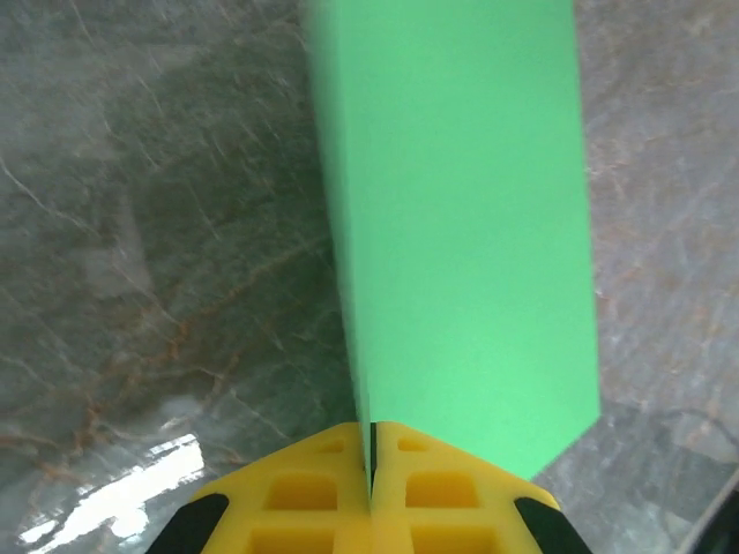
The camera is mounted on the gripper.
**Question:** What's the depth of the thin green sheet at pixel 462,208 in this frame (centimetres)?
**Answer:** Its depth is about 15.2 centimetres.

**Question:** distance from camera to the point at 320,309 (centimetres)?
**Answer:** Maybe 12.6 centimetres.

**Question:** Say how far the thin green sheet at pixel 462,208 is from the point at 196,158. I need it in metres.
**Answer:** roughly 0.087 metres

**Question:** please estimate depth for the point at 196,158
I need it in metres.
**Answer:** Looks like 0.103 metres.

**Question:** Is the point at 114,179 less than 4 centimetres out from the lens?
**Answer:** no

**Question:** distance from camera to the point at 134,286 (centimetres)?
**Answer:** Its depth is about 9.9 centimetres.

